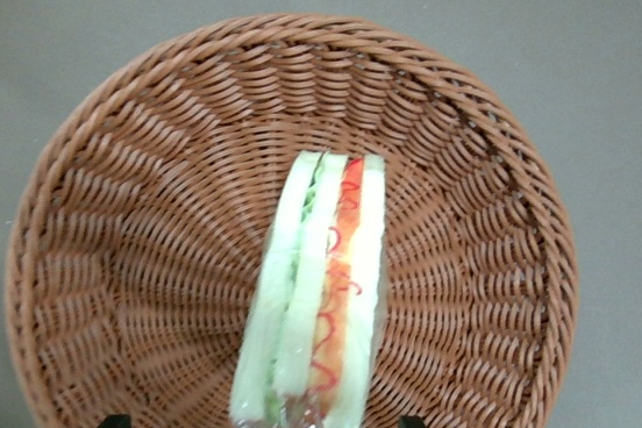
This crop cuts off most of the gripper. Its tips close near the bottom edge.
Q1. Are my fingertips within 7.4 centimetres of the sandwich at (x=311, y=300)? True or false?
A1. True

